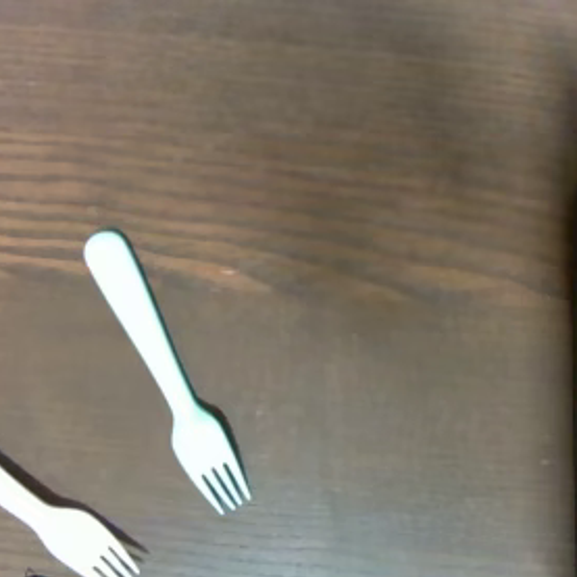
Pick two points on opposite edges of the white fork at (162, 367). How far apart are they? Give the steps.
Real size ~ 16.2 cm
Endpoints: (96, 233), (233, 509)
Size in pixels = sqrt((233 - 96)**2 + (509 - 233)**2) = 308 px
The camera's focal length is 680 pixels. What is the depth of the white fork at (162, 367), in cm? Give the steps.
Depth = focal length * real size / size in pixels = 680 * 16.2 / 308 = 35.8 cm
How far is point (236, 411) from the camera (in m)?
0.35
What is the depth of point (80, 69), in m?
0.37
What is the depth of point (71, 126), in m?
0.36
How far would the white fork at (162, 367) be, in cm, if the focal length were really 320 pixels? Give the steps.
Depth = focal length * real size / size in pixels = 320 * 16.2 / 308 = 16.8 cm
